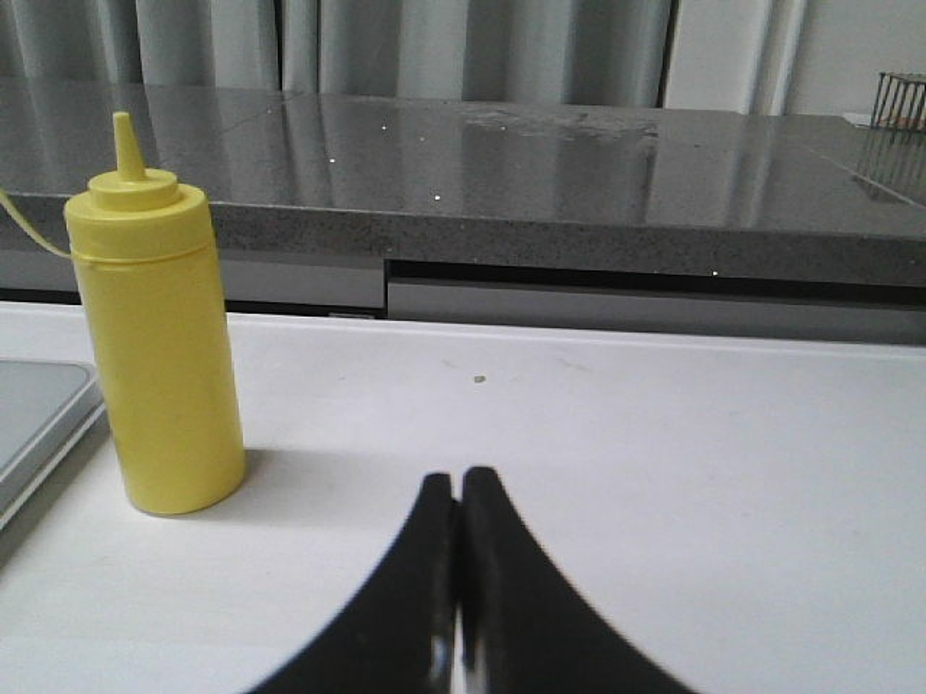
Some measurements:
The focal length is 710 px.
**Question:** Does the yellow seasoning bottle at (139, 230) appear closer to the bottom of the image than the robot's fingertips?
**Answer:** No.

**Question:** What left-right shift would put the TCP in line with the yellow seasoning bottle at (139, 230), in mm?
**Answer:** 140 mm left.

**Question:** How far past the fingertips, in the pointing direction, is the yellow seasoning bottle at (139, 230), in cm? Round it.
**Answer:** Approximately 20 cm.

